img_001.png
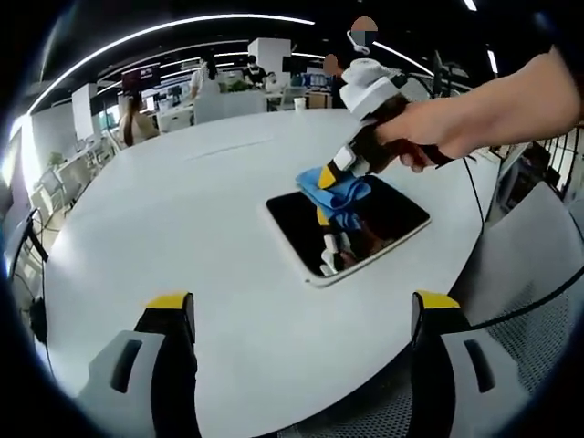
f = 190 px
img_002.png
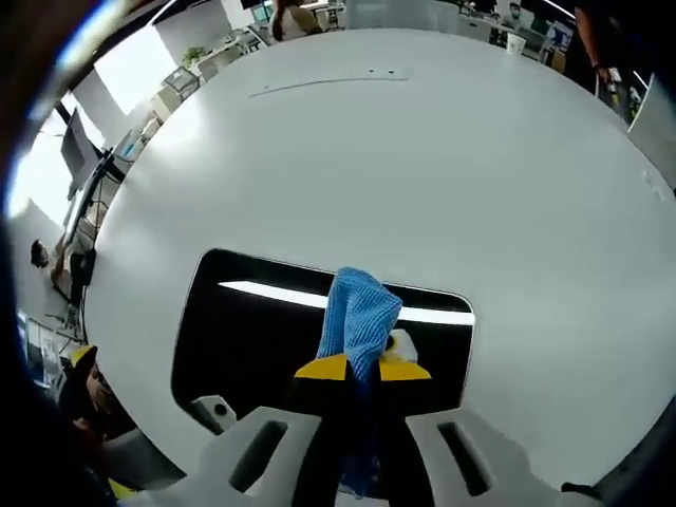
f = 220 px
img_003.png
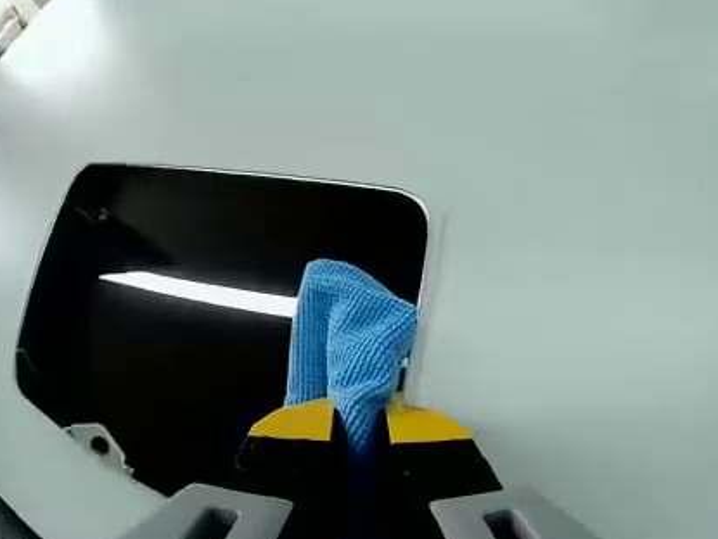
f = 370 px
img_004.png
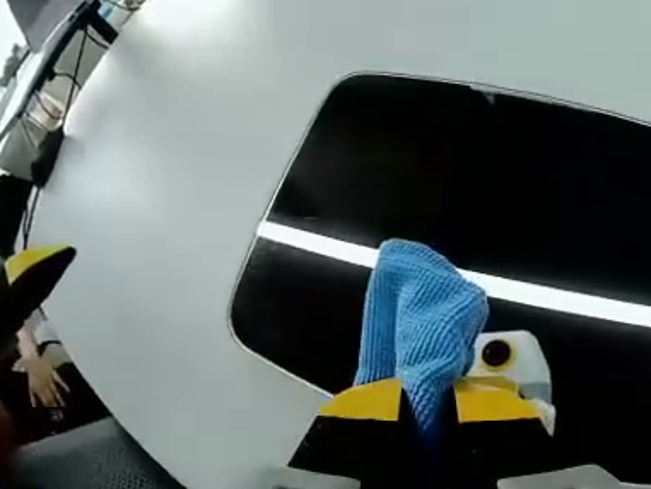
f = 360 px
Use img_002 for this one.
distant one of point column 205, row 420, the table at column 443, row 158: the table at column 443, row 158
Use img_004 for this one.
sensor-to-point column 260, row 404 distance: 16 cm
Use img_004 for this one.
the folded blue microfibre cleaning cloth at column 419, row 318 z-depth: 11 cm
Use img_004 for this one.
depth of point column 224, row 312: 19 cm
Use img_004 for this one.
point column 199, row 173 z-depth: 23 cm
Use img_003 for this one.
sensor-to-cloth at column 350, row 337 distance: 11 cm
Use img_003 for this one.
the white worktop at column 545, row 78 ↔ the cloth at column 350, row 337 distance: 19 cm
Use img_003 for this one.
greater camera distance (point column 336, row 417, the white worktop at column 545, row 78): the white worktop at column 545, row 78
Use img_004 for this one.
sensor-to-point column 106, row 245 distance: 26 cm
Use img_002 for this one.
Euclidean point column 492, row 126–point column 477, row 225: 17 cm
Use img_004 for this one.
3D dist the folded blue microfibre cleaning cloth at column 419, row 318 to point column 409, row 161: 8 cm
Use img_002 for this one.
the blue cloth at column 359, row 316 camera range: 11 cm
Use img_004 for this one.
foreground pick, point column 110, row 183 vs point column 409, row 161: point column 409, row 161
